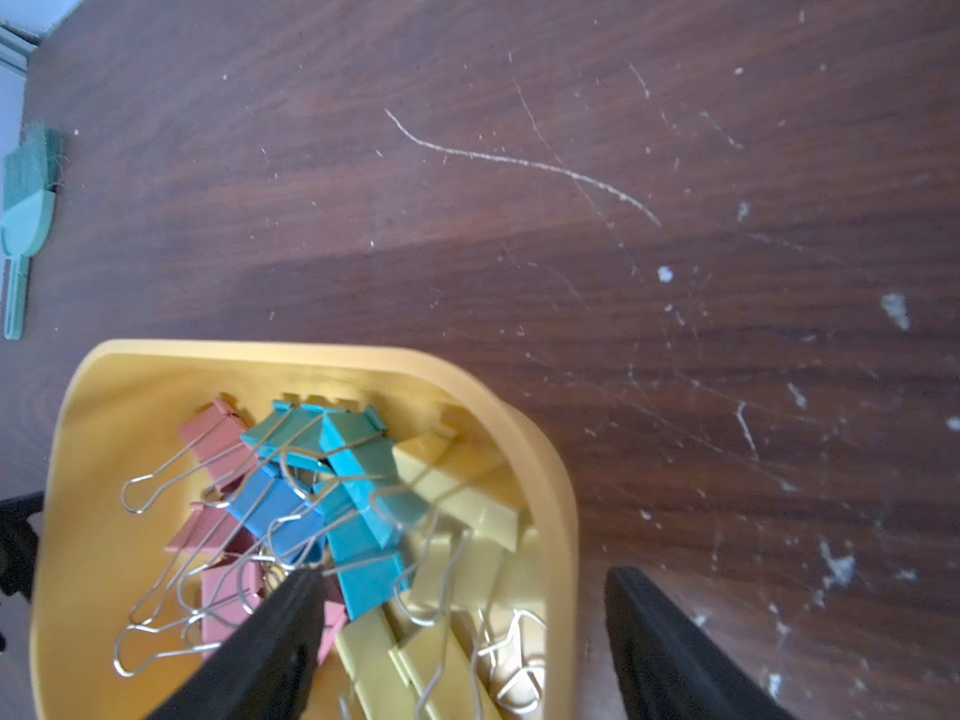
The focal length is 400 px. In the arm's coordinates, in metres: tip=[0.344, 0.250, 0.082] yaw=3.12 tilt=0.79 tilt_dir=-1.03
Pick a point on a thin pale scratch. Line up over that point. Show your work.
Thin pale scratch: at (450, 151)
Spot straight below the gripper: (527, 539)
Offset right in the image ≈ -0.028 m
Offset up in the image ≈ 0.155 m
Image right, in the arm's axes = (cos(yaw), sin(yaw)) = (cos(3.12), sin(3.12)) = (-1.000, 0.022)
Image up, in the arm's axes = (-sin(yaw), cos(yaw)) = (-0.022, -1.000)
Move = offset right × image right + offset up × image up = -0.028 × (-1.000, 0.022) + 0.155 × (-0.022, -1.000) = (0.025, -0.156) m
Target = tip + move = (0.344, 0.250) + (0.025, -0.156) = (0.369, 0.094) m
Length of the move = √(0.025² + (-0.156)²) = 0.158 m
Lined up before the move (within 0.02 m)? 0.158 ≥ 0.02, so no
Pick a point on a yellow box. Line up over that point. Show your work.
Yellow box: at (138, 386)
Spot straight below the gripper: (527, 539)
Offset right in the image ≈ -0.201 m
Offset up in the image ≈ 0.060 m
Image right, in the arm's axes = (cos(yaw), sin(yaw)) = (cos(3.12), sin(3.12)) = (-1.000, 0.022)
Image up, in the arm's axes = (-sin(yaw), cos(yaw)) = (-0.022, -1.000)
Move = offset right × image right + offset up × image up = -0.201 × (-1.000, 0.022) + 0.060 × (-0.022, -1.000) = (0.200, -0.064) m
Target = tip + move = (0.344, 0.250) + (0.200, -0.064) = (0.544, 0.186) m
Length of the move = √(0.200² + (-0.064)²) = 0.210 m
Lined up before the move (within 0.02 m)? 0.210 ≥ 0.02, so no
